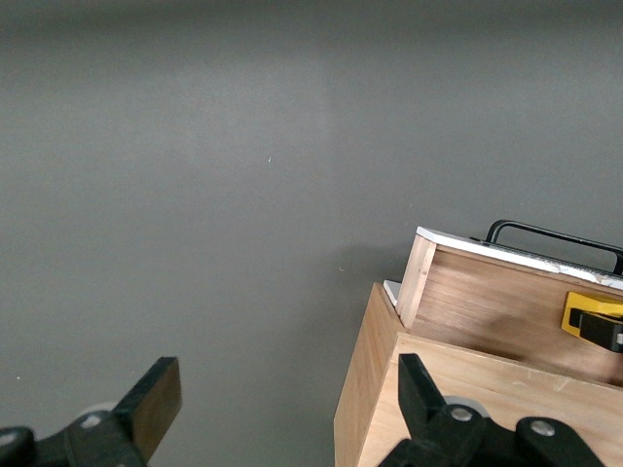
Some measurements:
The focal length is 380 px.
Any drawer in view? (Y/N) Y.
